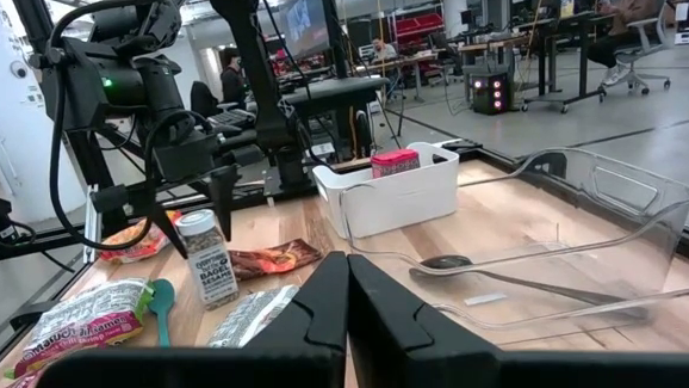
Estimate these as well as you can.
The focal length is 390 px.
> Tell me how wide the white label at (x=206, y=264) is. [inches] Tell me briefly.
Edge to edge, the white label at (x=206, y=264) spans 1.6 in.
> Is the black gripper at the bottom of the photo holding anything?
No, its fingers don't appear to be holding anything.
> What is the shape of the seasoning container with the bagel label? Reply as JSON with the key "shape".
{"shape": "cylindrical"}
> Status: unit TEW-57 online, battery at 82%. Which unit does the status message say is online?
Unit TEW-57
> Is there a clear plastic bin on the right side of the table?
Yes, there is.
